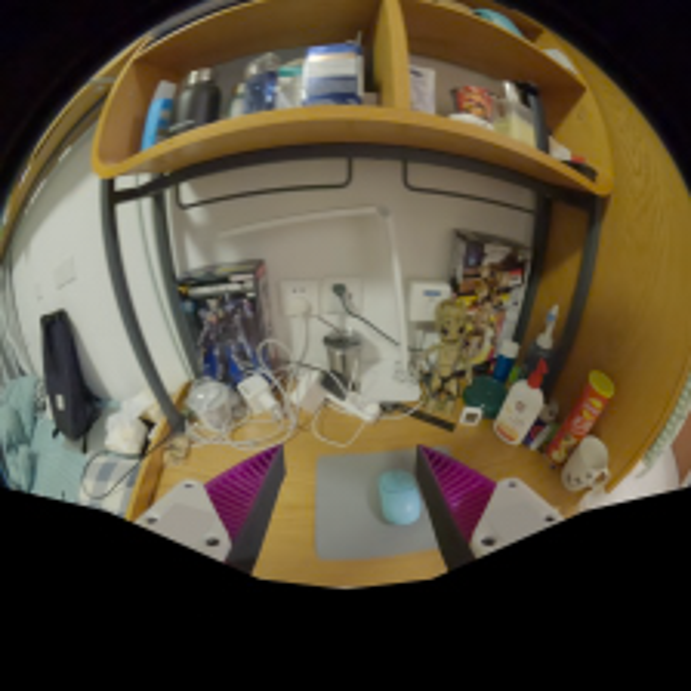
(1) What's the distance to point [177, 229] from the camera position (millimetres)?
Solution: 485 millimetres, roughly.
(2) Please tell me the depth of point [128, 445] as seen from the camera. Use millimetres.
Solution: I'd estimate 503 millimetres.
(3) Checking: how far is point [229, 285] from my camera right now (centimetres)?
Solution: It's 48.9 centimetres away.
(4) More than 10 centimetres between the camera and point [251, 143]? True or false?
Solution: true
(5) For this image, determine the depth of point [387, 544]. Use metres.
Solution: Roughly 0.330 metres.
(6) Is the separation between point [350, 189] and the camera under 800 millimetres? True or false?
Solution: true
